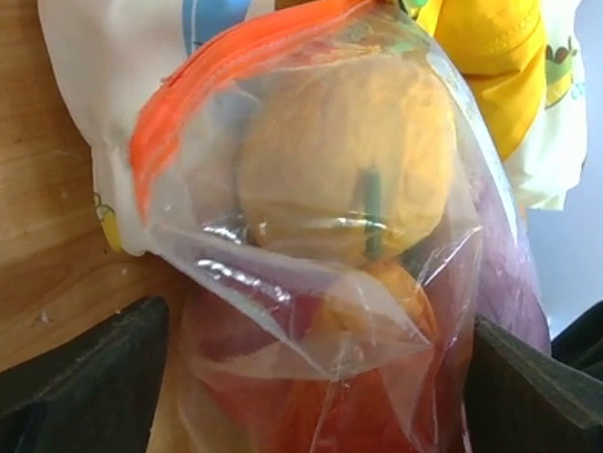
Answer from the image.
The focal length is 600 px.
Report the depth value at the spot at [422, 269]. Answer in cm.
11.9 cm
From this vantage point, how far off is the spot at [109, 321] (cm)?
12.6 cm
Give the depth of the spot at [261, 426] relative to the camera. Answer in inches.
5.1 in
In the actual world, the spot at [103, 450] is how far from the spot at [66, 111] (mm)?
103 mm
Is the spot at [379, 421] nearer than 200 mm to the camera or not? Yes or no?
Yes
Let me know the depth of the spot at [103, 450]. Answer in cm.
10.2 cm
